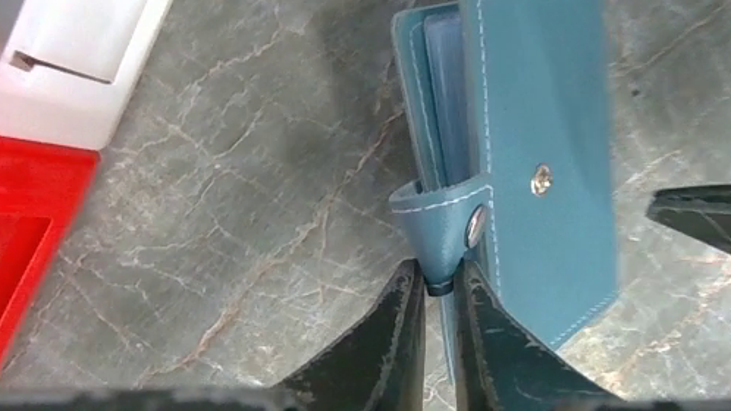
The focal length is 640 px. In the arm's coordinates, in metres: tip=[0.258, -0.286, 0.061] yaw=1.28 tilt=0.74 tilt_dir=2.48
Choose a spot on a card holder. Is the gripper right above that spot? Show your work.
Card holder: at (502, 65)
Where the gripper would land: (386, 220)
Gap right in the image ≈ 0.018 m
Gap up in the image ≈ 0.048 m
Image right, in the arm's axes = (cos(yaw), sin(yaw)) = (cos(1.28), sin(1.28)) = (0.287, 0.958)
Image up, in the arm's axes = (-sin(yaw), cos(yaw)) = (-0.958, 0.287)
Move = gap right × image right + gap up × image up = 0.018 × (0.287, 0.958) + 0.048 × (-0.958, 0.287) = (-0.041, 0.031) m
Target = tip + move = (0.258, -0.286) + (-0.041, 0.031) = (0.217, -0.255) m
Distance to move = √((-0.041)² + 0.031²) = 0.051 m
Lined up (within 0.02 m)? 0.051 ≥ 0.02, so no
